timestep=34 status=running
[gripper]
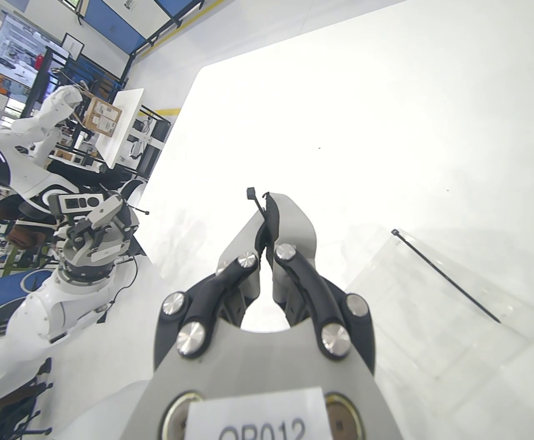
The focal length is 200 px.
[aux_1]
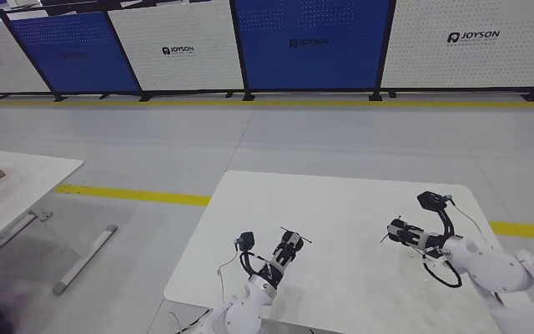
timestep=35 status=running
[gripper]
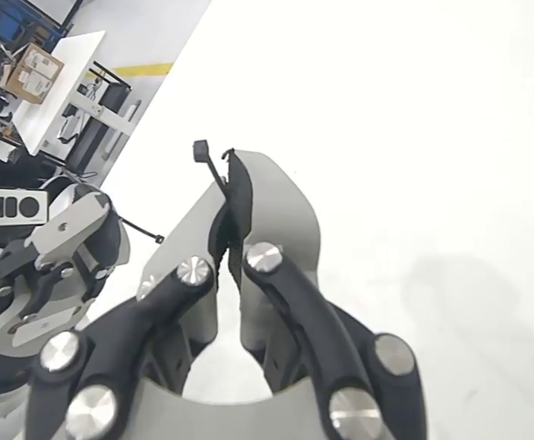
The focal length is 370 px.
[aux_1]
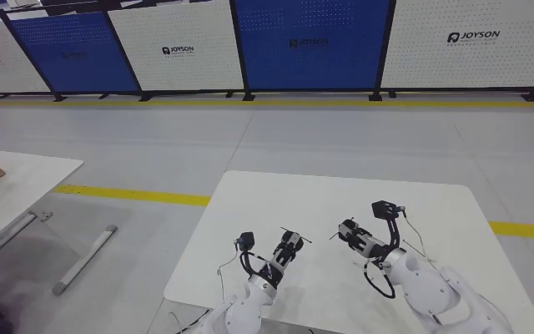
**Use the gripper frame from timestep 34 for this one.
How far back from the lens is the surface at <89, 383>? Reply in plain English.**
The distance from the camera to the surface at <89, 383> is 2.074 m.

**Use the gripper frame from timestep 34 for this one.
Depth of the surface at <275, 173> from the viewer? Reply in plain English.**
Judging by eye, the surface at <275, 173> is 0.317 m from the camera.

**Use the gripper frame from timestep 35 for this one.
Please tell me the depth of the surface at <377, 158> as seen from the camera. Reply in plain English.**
The distance between the lens and the surface at <377, 158> is 0.285 m.

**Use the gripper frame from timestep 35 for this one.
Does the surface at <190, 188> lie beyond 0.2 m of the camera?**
yep

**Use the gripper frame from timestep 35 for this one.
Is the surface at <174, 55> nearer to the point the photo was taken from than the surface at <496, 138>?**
nope

